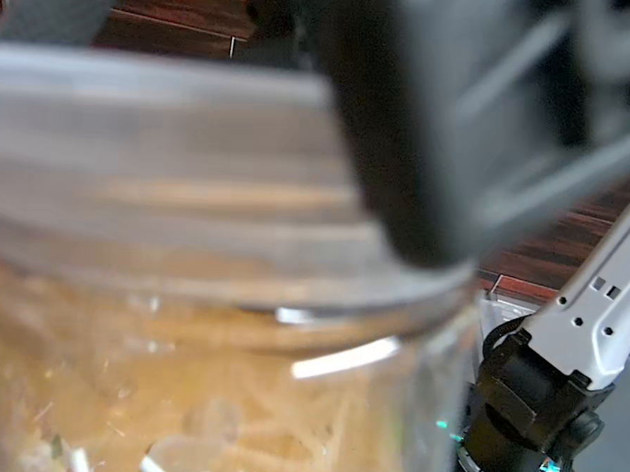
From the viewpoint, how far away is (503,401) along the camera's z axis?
440 mm

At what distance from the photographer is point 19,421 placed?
75 millimetres

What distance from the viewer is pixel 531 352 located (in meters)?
0.434

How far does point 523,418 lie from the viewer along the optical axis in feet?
1.422

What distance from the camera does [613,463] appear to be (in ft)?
1.852

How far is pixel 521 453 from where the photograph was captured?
45.1cm

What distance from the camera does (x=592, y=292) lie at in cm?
41.0
